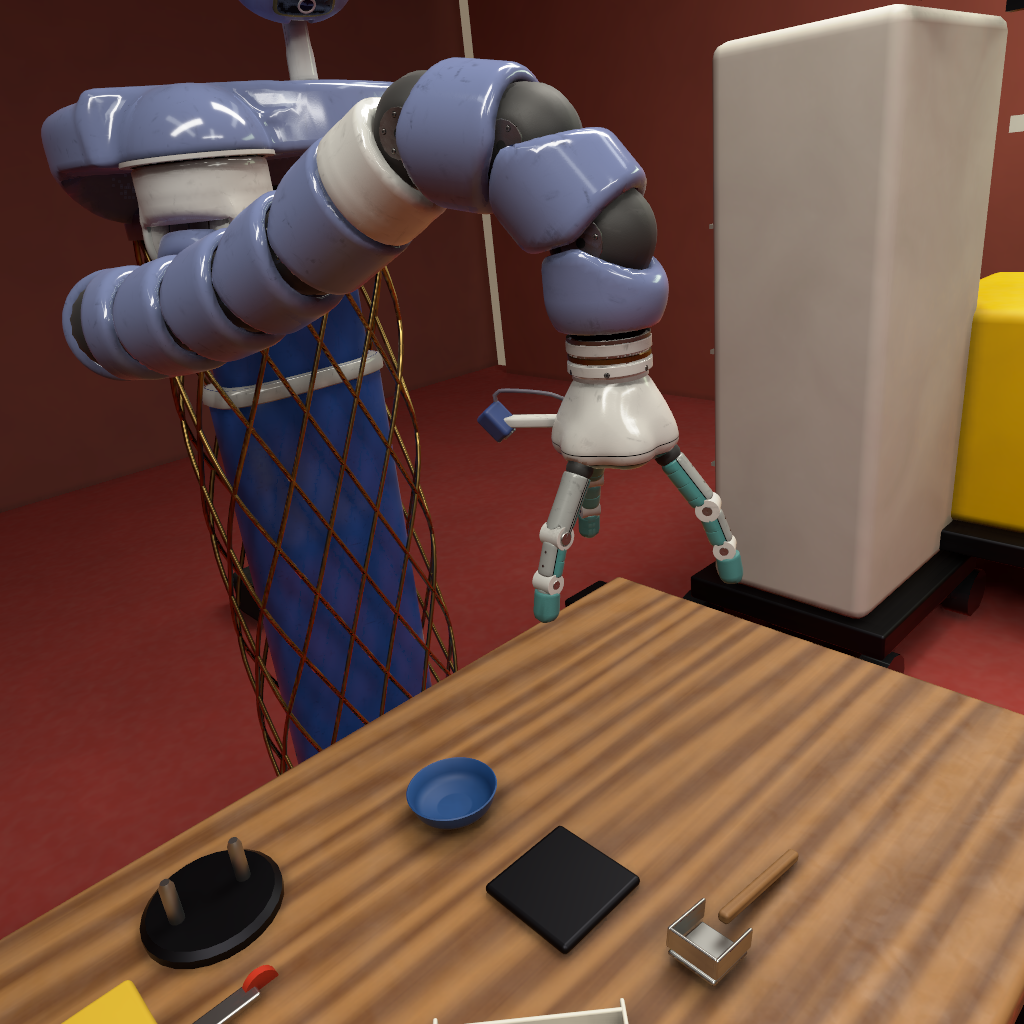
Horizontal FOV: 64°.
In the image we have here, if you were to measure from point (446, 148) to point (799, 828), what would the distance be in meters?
0.794

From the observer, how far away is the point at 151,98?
95.8 centimetres

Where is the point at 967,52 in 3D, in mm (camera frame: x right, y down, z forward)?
(1106, -1116, 1975)

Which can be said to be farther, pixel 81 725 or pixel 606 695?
pixel 81 725

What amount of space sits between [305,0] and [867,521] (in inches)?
71.28

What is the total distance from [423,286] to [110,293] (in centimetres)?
585.5

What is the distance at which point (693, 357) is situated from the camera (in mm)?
5383

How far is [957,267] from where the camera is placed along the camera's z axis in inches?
87.27

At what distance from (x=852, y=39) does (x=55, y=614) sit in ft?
11.285

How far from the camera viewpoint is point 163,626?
10.502 ft

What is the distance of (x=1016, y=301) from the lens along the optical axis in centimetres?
240.3

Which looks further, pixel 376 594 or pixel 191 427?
pixel 191 427

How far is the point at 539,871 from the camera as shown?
877 millimetres

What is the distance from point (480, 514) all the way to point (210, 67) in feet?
11.122

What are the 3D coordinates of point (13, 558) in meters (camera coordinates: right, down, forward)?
(-2.473, 0.231, 4.034)

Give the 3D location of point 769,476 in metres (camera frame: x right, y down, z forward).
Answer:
(0.745, -0.103, 2.353)

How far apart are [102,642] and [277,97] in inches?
104.04

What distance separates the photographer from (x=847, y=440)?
2142 millimetres

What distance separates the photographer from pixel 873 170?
1878 mm

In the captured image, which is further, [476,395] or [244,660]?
[476,395]

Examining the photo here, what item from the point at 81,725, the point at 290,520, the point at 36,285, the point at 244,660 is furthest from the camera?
the point at 36,285

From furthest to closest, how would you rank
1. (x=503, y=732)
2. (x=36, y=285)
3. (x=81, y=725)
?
(x=36, y=285) > (x=81, y=725) > (x=503, y=732)

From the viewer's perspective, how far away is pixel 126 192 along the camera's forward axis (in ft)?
3.838
